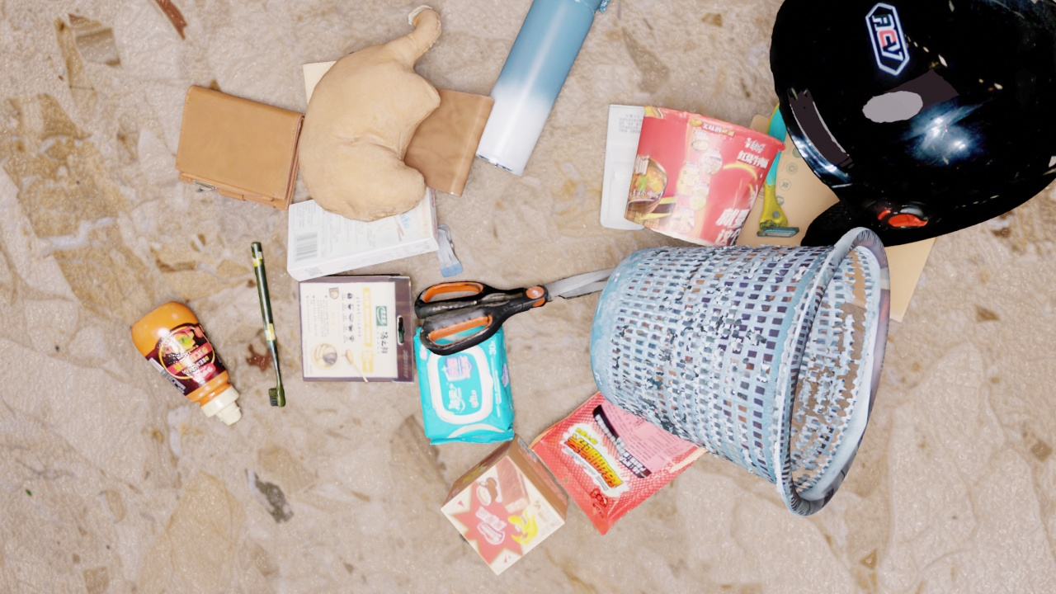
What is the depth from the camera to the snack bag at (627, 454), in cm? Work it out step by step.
Edges: (600, 532), (702, 447)
Physical span parallel to the image plane: about 13.8 cm
Span in pixels = sqrt((702 - 600)^2 + (532 - 447)^2) = 133 px
Focal length: about 760 px
Distance = focal length * physical span / span in pixels = 760 * 13.8 / 133 = 78.9 cm
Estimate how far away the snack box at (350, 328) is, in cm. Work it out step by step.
Edges: (300, 327), (416, 327)
Physical span parallel to the image plane: about 12.3 cm
Span in pixels = 416 - 300 = 116 px
Distance = focal length * physical span / span in pixels = 760 * 12.3 / 116 = 80.6 cm
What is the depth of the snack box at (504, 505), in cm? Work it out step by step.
Edges: (463, 538), (548, 470)
Physical span parallel to the image plane: about 11.6 cm
Span in pixels = sqrt((548 - 463)^2 + (538 - 470)^2) = 109 px
Distance = focal length * physical span / span in pixels = 760 * 11.6 / 109 = 80.9 cm
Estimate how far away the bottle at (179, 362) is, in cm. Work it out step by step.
Edges: (152, 311), (228, 425)
Physical span parallel to the image plane: about 15.1 cm
Span in pixels = sqrt((228 - 152)^2 + (425 - 311)^2) = 137 px
Distance = focal length * physical span / span in pixels = 760 * 15.1 / 137 = 83.8 cm
